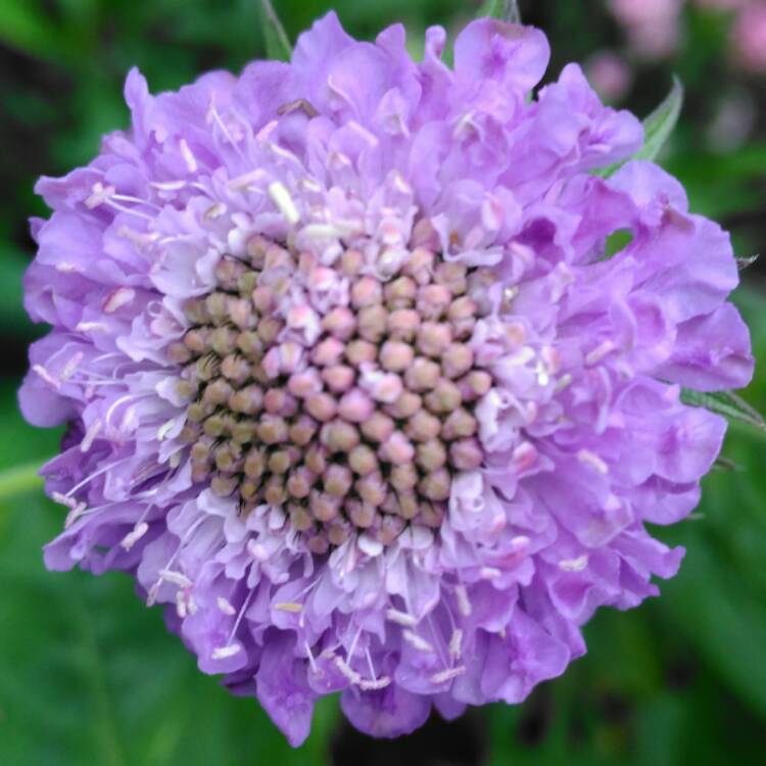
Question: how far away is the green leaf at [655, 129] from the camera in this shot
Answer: 5.5 inches

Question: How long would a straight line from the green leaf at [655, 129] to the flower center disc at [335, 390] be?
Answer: 1.6 inches

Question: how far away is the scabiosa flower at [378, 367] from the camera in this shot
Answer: 4.8 inches

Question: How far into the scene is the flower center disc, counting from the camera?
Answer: 4.8 inches

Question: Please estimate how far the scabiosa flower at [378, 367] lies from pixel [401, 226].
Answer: 0.4 inches

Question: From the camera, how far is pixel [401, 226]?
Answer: 4.9 inches

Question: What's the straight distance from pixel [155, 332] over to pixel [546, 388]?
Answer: 1.2 inches

